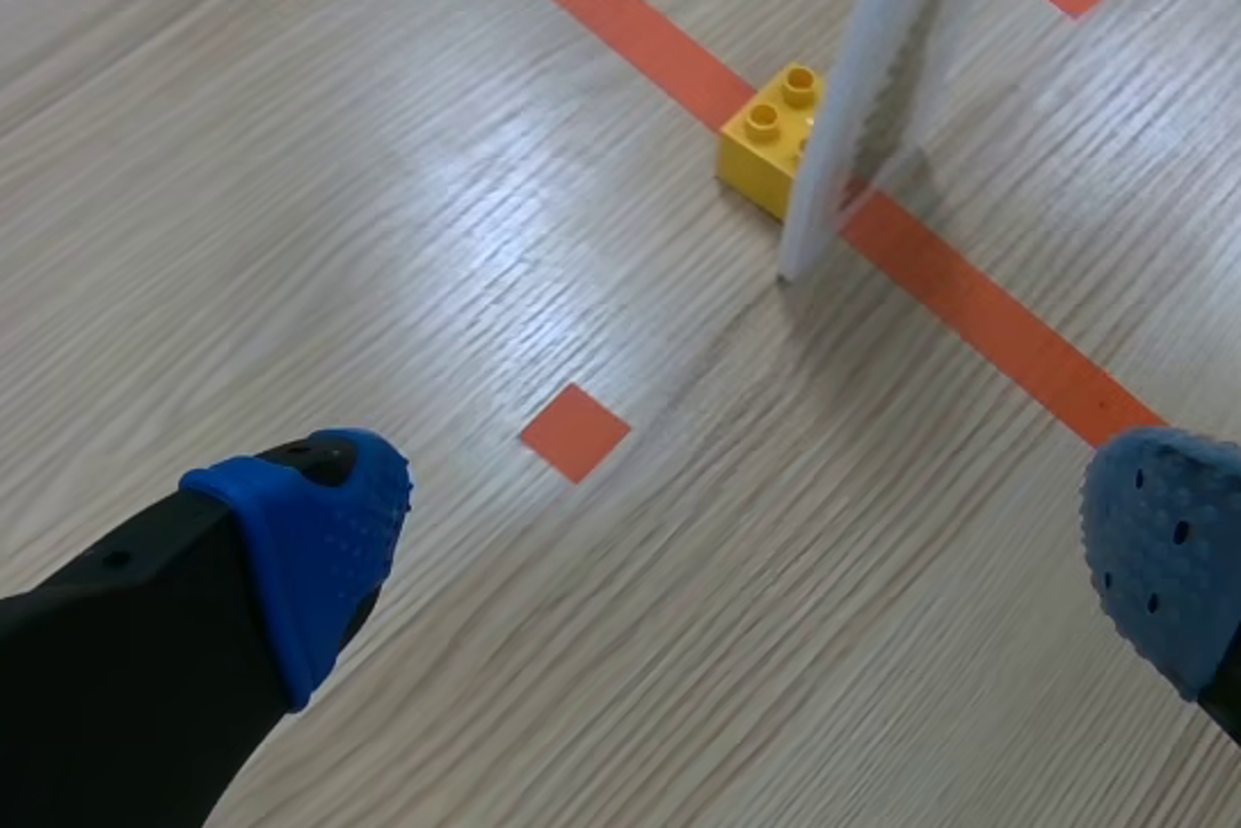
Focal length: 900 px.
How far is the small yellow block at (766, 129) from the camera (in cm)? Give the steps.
Actual size ~ 3.5 cm
Edges: (745, 196), (786, 67)
Apparent size = sqrt((786 - 745)**2 + (196 - 67)**2) = 135 px
Distance from the camera = focal length * actual size / apparent size = 900 * 3.5 / 135 = 23.3 cm
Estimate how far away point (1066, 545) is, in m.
0.219
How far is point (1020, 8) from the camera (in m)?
0.276
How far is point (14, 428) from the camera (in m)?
0.215
